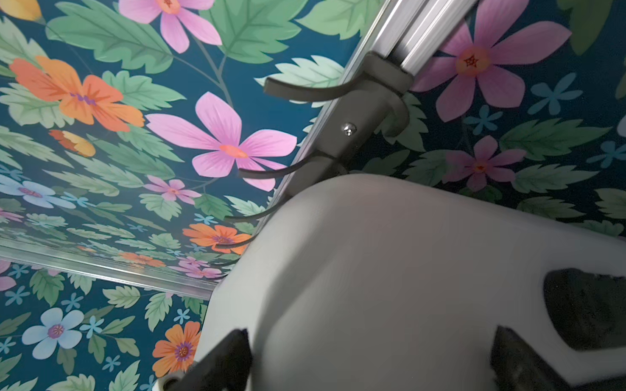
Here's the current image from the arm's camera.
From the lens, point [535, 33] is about 6 inches away.
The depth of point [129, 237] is 22 inches.
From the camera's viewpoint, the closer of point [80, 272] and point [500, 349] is point [500, 349].
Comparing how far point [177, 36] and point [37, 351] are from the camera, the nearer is point [177, 36].
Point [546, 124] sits 8 inches from the camera.
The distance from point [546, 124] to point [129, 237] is 25 inches.
